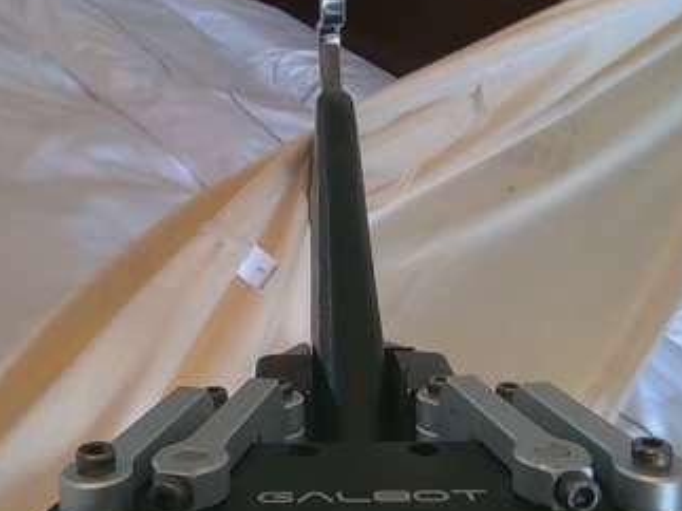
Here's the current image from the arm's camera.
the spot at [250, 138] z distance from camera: 47 in.
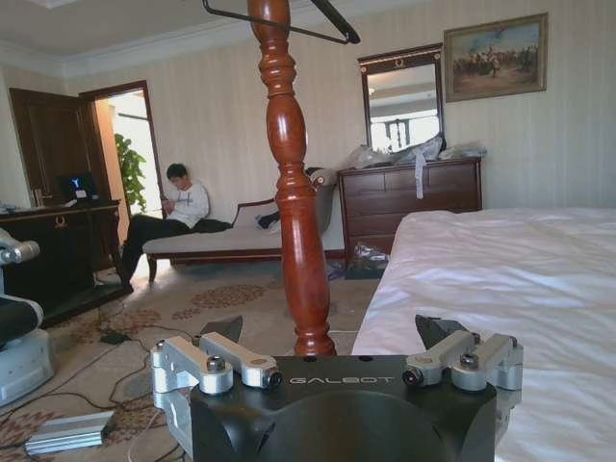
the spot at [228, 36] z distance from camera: 153 in.
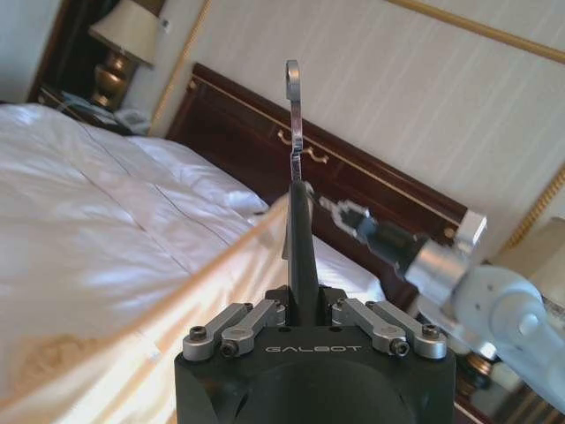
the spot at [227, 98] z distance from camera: 87 in.
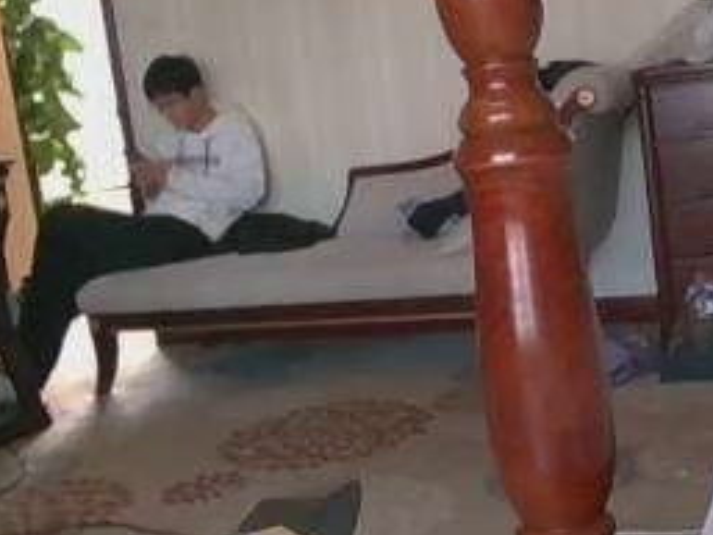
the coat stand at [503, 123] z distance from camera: 30 in.
